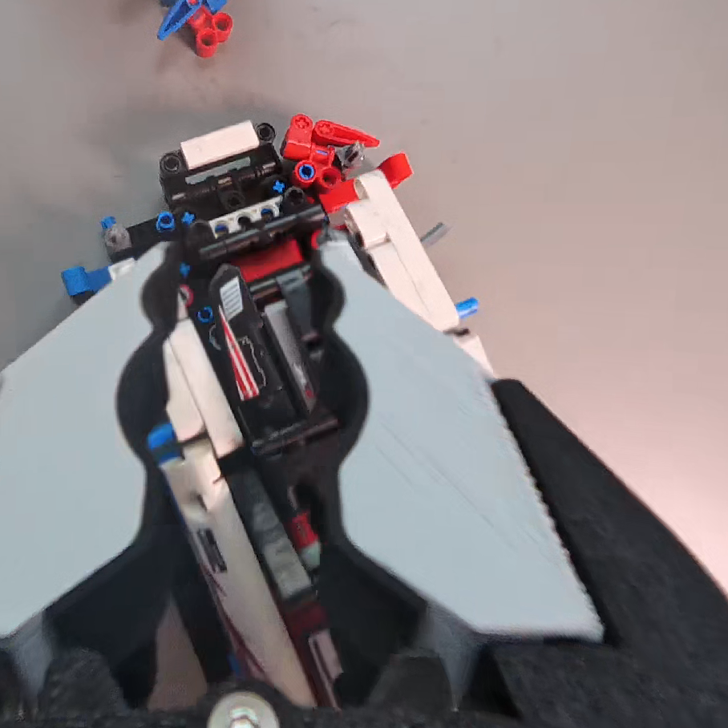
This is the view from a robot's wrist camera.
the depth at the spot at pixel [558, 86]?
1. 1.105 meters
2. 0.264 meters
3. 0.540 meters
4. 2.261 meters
2.
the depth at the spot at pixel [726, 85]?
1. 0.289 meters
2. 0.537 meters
1.
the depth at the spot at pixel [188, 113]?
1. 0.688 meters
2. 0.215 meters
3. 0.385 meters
2.
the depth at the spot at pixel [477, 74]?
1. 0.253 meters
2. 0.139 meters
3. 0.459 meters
1.
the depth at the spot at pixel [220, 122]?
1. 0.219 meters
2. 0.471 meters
1.
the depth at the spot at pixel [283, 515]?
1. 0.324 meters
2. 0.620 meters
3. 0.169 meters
3.
